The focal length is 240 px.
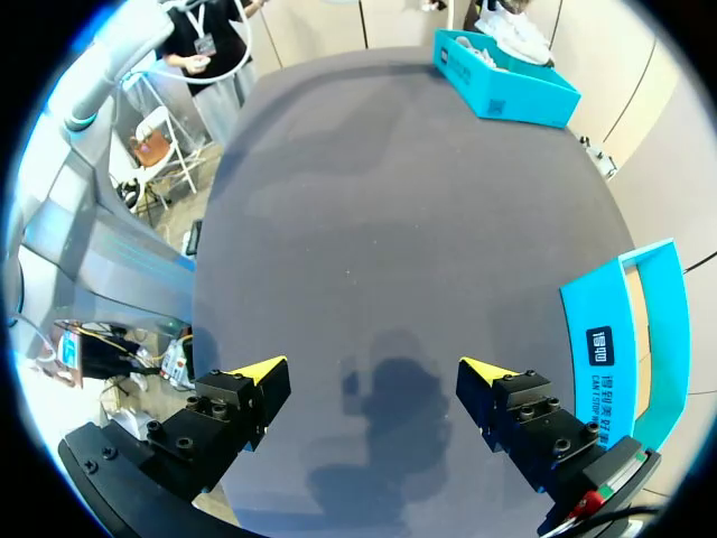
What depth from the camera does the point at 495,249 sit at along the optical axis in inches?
12.88

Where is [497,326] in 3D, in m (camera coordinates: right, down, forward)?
(0.175, 0.072, 0.295)

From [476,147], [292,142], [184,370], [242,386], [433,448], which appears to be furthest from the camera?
[184,370]

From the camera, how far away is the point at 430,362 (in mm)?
292

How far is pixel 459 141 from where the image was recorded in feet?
1.302

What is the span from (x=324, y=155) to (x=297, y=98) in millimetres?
313

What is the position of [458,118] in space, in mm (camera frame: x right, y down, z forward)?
(192, -355, 421)

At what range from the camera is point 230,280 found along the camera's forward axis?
14.07 inches

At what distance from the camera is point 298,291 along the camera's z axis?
33.9cm

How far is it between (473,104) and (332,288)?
0.525 meters

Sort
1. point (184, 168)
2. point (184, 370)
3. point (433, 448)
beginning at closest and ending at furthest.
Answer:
point (433, 448) → point (184, 370) → point (184, 168)

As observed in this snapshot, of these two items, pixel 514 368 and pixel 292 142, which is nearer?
pixel 514 368

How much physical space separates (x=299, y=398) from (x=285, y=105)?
2.299 ft

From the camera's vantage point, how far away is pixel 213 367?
0.316 metres

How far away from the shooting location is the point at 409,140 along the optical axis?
1.333 ft

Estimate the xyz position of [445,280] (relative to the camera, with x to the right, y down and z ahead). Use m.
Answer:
(0.101, 0.007, 0.322)

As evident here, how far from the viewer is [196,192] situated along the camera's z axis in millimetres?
1504

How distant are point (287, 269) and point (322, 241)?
0.230 feet

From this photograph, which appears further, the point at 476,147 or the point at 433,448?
the point at 476,147

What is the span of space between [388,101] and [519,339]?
1.862 ft

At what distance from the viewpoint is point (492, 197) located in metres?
0.353

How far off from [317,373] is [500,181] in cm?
44.2
